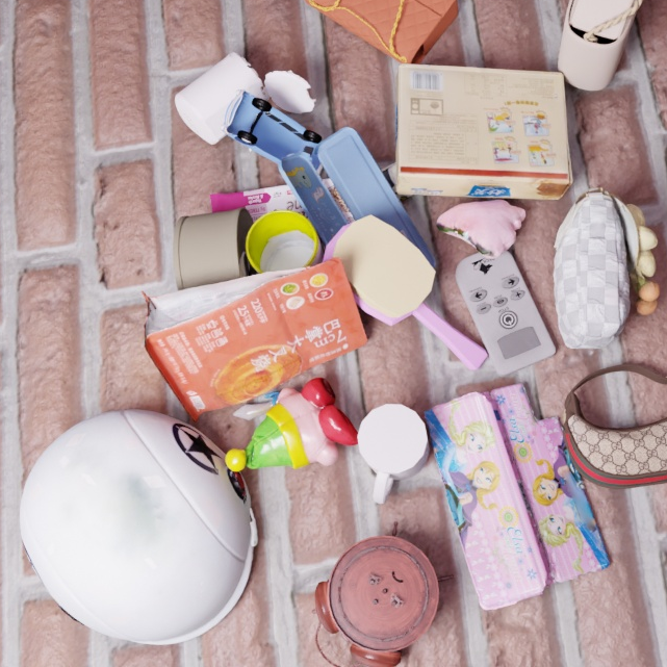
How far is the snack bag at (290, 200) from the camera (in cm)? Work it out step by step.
Opposite edges: (209, 198), (343, 200)
True size across the line of sight ≈ 16.6 cm
Apparent size = √((343 − 209)² + (200 − 198)²) = 134 px
Focal length ≈ 950 px
Depth = focal length × true size ÷ apparent size = 950 × 16.6 ÷ 134 = 117.7 cm
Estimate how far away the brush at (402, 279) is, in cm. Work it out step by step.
Opposite edges: (359, 220), (473, 370)
True size across the line of sight ≈ 21.6 cm
Apparent size = √((473 − 359)² + (370 − 220)²) = 188 px
Depth = focal length × true size ÷ apparent size = 950 × 21.6 ÷ 188 = 109.1 cm
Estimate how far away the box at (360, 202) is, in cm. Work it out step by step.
Opposite edges: (348, 127), (433, 265)
True size across the line of sight ≈ 19.3 cm
Apparent size = √((433 − 348)² + (265 − 127)²) = 162 px
Depth = focal length × true size ÷ apparent size = 950 × 19.3 ÷ 162 = 113.2 cm
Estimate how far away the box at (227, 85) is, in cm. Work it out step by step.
Opposite edges: (182, 120), (304, 79)
True size across the line of sight ≈ 16.0 cm
Apparent size = √((304 − 182)² + (120 − 79)²) = 129 px
Depth = focal length × true size ÷ apparent size = 950 × 16.0 ÷ 129 = 117.8 cm
